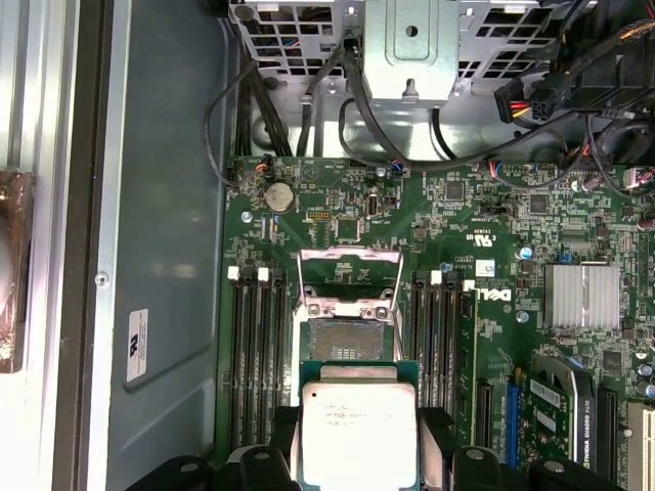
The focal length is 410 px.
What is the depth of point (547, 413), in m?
0.228
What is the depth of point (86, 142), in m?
0.142
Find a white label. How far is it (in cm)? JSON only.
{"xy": [137, 340], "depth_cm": 17.9}
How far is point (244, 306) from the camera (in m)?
0.285
